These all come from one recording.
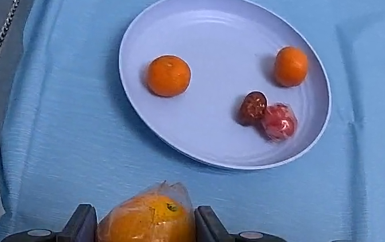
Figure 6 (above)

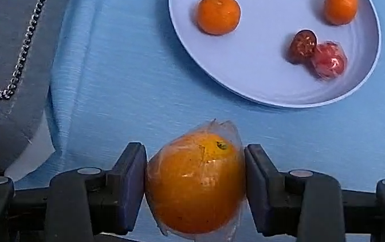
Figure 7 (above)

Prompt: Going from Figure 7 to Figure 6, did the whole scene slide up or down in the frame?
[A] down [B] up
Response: A

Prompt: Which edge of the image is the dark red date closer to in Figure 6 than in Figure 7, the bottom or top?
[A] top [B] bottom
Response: B

